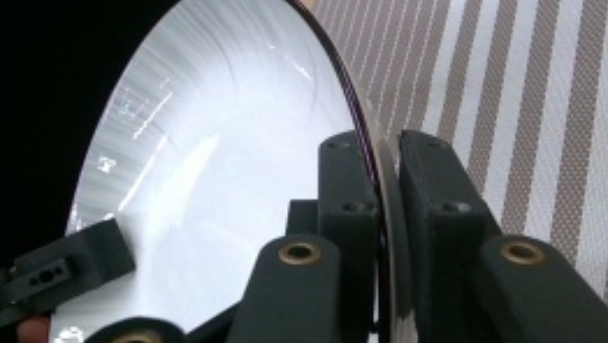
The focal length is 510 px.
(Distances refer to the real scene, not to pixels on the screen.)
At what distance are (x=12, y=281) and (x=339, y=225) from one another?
16.8 centimetres

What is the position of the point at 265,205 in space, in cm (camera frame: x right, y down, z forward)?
(-1.3, 1.2, 18.1)

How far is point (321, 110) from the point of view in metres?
0.162

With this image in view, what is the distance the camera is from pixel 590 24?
0.207 metres

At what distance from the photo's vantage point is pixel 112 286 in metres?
0.215

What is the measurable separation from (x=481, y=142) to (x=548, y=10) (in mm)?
70

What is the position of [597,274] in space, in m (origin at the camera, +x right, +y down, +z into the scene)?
(0.105, 0.037, 0.175)

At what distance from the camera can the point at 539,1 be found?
23.2 centimetres

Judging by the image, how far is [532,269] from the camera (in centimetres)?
6.5

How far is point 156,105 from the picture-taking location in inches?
8.35

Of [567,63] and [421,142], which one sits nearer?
[421,142]

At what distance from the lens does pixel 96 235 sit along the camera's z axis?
204 millimetres

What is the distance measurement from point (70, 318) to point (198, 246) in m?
0.065

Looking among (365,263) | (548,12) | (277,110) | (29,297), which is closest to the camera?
(365,263)

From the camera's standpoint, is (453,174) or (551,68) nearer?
(453,174)

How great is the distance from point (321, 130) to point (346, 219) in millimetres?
89

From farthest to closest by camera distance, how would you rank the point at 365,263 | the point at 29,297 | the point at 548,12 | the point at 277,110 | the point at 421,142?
1. the point at 548,12
2. the point at 29,297
3. the point at 277,110
4. the point at 421,142
5. the point at 365,263

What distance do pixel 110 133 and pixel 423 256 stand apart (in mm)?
179

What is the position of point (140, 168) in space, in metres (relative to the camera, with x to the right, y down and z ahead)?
(-0.069, -0.002, 0.219)

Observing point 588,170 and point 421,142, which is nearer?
point 421,142

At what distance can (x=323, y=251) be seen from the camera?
7.1 cm

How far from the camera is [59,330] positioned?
216 mm

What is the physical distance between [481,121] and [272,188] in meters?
0.117
